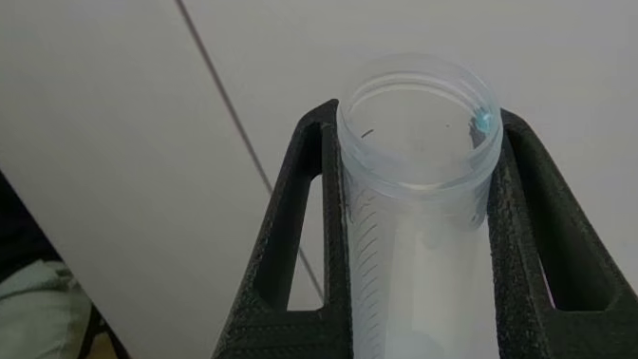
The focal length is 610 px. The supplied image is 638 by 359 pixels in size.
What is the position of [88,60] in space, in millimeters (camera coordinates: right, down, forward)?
(-205, -108, 558)

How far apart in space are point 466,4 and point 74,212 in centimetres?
57.5

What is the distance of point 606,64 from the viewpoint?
33.1 centimetres

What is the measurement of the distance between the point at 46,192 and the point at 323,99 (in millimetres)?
465

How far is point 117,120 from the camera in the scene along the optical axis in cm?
59.6

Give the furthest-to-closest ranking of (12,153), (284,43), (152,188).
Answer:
(12,153) > (152,188) > (284,43)

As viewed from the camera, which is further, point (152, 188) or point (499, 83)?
point (152, 188)

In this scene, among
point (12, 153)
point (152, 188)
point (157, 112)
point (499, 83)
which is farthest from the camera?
point (12, 153)

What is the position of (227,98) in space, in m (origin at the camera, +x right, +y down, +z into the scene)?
(-0.073, -0.066, 0.498)

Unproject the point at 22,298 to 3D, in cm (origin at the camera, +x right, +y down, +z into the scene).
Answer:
(-66.6, 26.6, 144.8)

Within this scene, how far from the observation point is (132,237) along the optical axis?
2.389ft

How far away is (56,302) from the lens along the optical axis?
4.852 feet

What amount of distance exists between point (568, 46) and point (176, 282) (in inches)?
21.63

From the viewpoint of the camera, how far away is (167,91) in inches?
20.95

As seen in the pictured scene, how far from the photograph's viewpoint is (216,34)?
45.9 cm

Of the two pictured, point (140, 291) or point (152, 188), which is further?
point (140, 291)

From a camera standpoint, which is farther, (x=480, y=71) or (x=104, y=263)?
(x=104, y=263)

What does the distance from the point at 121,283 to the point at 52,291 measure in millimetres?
783

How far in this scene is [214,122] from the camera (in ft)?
1.724

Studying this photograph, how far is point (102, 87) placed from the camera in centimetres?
57.6

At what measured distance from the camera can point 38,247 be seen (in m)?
1.532

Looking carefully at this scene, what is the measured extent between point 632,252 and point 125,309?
676mm

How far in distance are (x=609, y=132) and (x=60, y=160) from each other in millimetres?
575
